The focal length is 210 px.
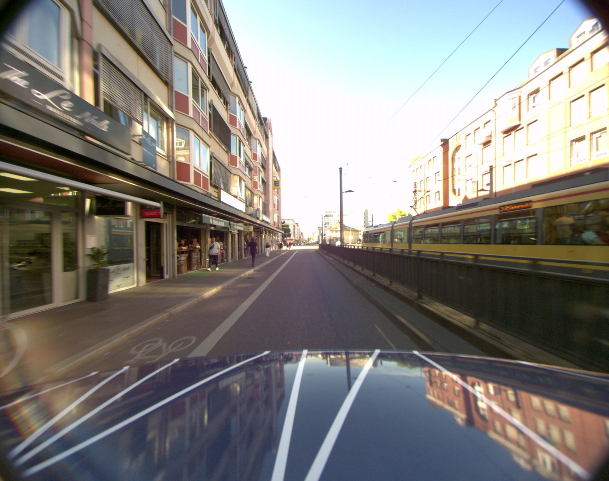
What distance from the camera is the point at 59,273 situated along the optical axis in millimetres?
4948

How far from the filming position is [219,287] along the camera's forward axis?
25.9 feet

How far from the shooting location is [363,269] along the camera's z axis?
27.2 feet

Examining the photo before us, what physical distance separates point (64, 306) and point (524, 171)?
33.8 m

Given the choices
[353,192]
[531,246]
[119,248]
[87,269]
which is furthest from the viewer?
[353,192]

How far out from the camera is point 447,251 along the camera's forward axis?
12.0 meters

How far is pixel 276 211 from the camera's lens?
36.3m

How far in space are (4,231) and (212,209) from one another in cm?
645

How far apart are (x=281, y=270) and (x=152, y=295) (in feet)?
23.0

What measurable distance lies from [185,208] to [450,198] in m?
38.2

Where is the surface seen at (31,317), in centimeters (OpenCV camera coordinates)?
(-559, 153, 436)

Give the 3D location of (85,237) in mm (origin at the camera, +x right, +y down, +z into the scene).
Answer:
(-5522, -144, 5372)

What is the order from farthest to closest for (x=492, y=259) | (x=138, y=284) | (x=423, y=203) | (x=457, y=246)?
(x=423, y=203), (x=457, y=246), (x=492, y=259), (x=138, y=284)

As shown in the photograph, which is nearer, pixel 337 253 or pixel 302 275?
pixel 302 275

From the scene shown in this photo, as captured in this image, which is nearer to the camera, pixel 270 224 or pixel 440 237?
pixel 440 237

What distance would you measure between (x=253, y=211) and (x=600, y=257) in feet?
64.3

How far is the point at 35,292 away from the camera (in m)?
5.08

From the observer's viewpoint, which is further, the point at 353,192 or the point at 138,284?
the point at 353,192

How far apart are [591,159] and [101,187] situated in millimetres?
29945

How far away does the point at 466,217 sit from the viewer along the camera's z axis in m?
10.5

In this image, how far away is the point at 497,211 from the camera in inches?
350

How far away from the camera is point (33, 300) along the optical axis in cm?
544

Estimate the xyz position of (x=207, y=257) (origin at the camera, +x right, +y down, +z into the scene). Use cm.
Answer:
(-516, 77, 1128)
